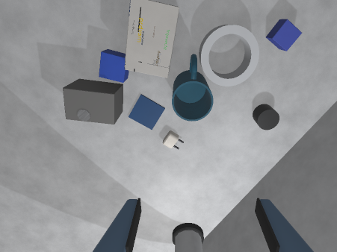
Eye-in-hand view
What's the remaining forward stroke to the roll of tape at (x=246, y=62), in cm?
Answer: 34.4cm.
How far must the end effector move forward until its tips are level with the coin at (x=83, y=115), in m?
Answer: 0.288m.
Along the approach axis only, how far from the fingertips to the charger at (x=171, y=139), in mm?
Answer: 347mm.
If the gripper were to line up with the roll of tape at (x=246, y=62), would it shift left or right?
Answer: Right.
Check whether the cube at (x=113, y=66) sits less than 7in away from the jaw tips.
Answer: No.
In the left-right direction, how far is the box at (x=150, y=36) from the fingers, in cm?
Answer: Left by 6.2cm.
